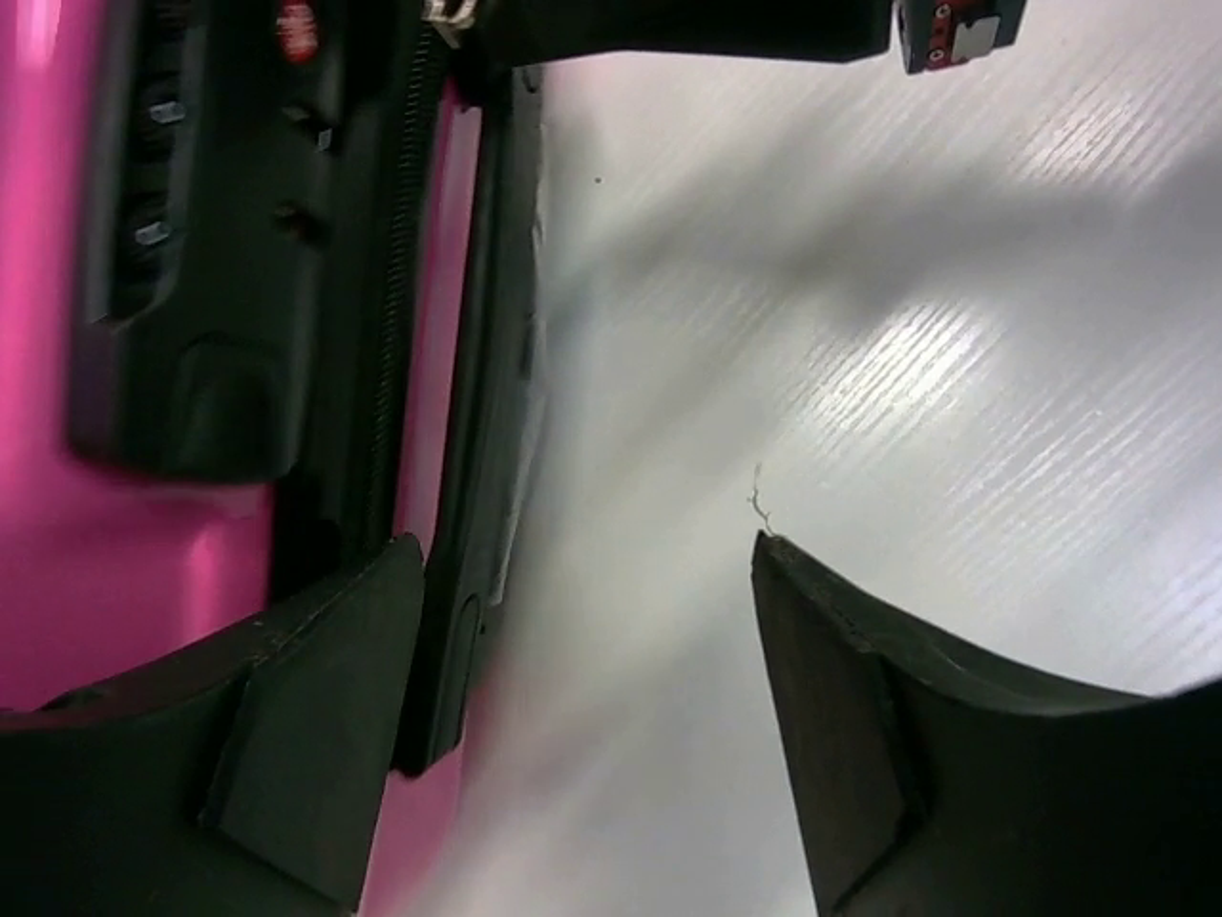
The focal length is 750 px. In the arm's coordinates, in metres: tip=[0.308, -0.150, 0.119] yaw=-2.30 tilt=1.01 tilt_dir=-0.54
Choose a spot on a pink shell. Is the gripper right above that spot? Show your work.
Pink shell: at (115, 574)
Where the gripper would land: (689, 549)
Gap right in the picture ≈ -0.056 m
Gap up in the picture ≈ -0.003 m
Picture right, in the arm's axes = (cos(yaw), sin(yaw)) = (cos(-2.30), sin(-2.30)) = (-0.666, -0.746)
Picture up, in the arm's axes = (-sin(yaw), cos(yaw)) = (0.746, -0.666)
Move = gap right · picture right + gap up · picture up = -0.056 · (-0.666, -0.746) + (-0.003) · (0.746, -0.666) = (0.035, 0.044) m
Target = tip + move = (0.308, -0.150) + (0.035, 0.044) = (0.343, -0.106) m
Distance to move = √(0.035² + 0.044²) = 0.056 m
Lined up (within 0.02 m)? 0.056 ≥ 0.02, so no
